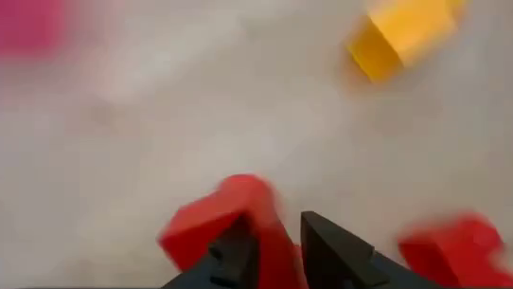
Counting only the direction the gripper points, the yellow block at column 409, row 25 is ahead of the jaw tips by 7.5 cm.
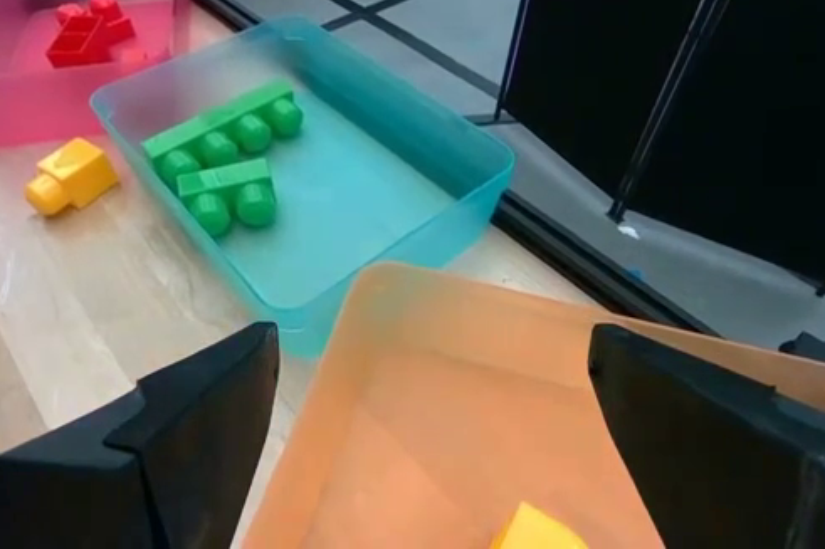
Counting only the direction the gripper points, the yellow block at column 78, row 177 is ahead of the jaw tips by 29.0 cm.
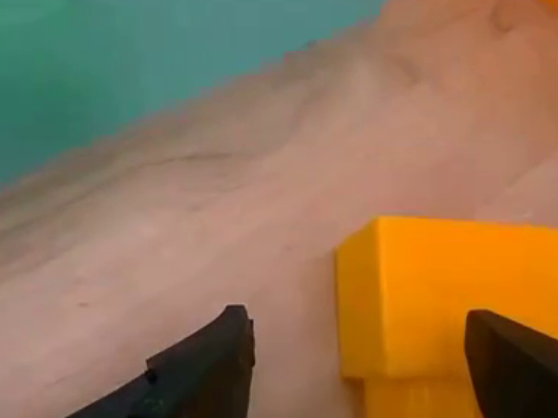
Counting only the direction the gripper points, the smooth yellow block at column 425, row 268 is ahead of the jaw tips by 1.0 cm.
